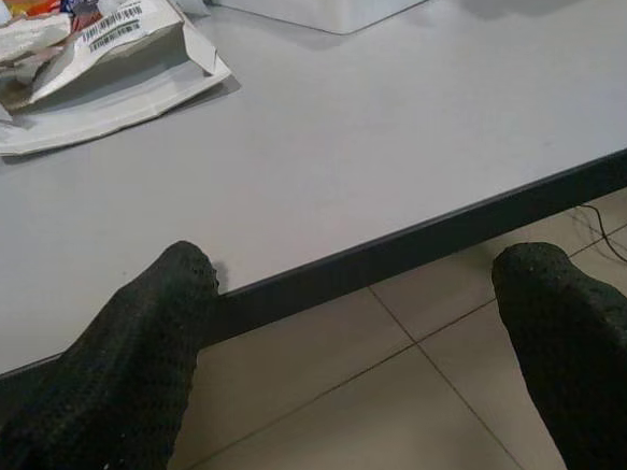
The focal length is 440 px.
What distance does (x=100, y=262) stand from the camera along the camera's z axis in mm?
131

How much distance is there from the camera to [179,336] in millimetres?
79

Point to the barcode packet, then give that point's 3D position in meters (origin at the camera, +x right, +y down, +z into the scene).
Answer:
(100, 58), at (-0.097, -0.081, 0.201)

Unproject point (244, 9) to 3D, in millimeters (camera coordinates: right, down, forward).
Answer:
(-45, -146, 284)

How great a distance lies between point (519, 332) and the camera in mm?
88

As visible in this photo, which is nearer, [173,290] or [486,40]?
[173,290]

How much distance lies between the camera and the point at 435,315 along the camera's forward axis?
3.027 ft

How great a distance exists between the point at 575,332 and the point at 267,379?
86.8 centimetres

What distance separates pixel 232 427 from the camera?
830mm

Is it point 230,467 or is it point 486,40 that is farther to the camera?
point 230,467

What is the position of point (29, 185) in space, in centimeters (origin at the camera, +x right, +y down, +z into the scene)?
(-10.9, -1.9, 16.9)

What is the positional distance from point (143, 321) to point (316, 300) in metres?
0.064

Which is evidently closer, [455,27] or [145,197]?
[145,197]

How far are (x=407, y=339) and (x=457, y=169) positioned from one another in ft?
2.632

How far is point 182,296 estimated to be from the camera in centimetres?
8.2

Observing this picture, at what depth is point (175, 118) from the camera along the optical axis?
0.191m

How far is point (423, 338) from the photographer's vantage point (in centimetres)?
89.0

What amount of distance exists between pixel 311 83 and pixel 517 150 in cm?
9.5
